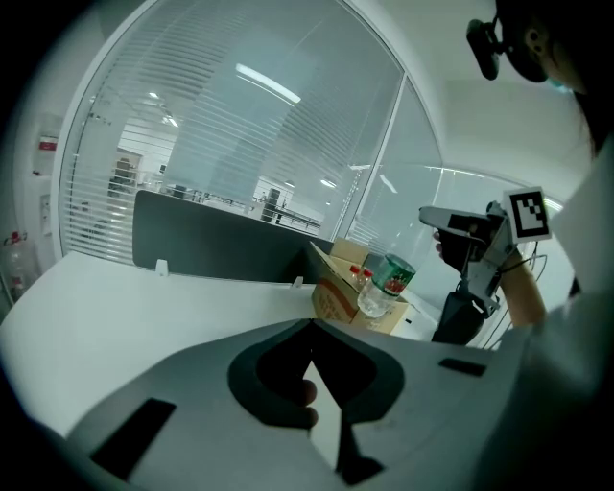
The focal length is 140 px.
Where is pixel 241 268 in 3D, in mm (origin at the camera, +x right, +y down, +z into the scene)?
(-255, 82, 505)

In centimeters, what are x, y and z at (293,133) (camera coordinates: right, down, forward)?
(-6.4, -42.9, 46.8)

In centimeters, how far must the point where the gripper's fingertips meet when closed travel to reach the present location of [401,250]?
18.2

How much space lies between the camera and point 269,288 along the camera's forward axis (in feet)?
1.863

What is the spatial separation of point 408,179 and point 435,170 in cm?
75.3

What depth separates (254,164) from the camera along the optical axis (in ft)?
1.499

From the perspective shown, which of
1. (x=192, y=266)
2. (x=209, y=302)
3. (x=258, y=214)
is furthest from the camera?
(x=258, y=214)

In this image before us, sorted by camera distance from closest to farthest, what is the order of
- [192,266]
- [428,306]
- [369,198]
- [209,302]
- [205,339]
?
[205,339] → [209,302] → [192,266] → [369,198] → [428,306]

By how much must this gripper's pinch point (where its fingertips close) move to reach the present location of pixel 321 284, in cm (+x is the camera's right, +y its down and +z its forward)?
(3.9, 9.6, 44.1)

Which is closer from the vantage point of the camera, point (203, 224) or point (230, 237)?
point (203, 224)

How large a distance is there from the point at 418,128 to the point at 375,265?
1192 mm

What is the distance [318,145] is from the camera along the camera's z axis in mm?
532

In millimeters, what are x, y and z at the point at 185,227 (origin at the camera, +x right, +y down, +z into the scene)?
(-371, -55, 353)

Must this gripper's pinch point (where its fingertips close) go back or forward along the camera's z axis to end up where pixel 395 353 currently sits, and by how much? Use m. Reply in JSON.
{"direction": "back", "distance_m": 0.058}

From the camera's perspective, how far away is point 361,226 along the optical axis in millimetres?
825

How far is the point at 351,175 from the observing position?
2.221 feet

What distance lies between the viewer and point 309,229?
680 millimetres

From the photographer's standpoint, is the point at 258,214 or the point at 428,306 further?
the point at 428,306

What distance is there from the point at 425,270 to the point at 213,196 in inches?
76.90

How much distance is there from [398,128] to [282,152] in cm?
83.0

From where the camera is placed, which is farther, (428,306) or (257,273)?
(428,306)

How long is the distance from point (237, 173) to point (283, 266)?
15.75 inches

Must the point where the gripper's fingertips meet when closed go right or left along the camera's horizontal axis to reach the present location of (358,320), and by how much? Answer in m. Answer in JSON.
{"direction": "right", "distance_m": 0.116}

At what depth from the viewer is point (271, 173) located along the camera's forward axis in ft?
1.641

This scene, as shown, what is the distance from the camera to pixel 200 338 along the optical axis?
25.0cm

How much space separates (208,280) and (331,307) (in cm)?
42.9

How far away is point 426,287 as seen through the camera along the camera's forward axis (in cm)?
133.5
